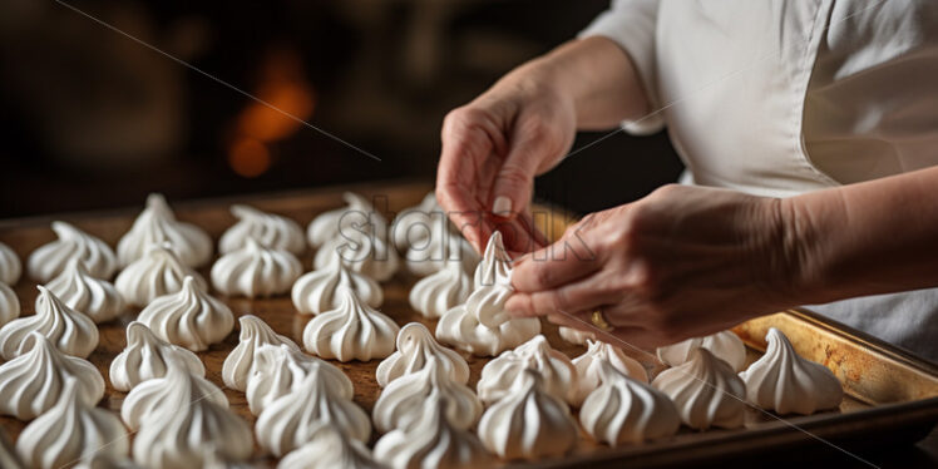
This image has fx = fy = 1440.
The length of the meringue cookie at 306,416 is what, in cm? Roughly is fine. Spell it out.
four centimetres

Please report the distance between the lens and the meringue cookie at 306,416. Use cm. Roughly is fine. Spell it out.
fifty-five centimetres

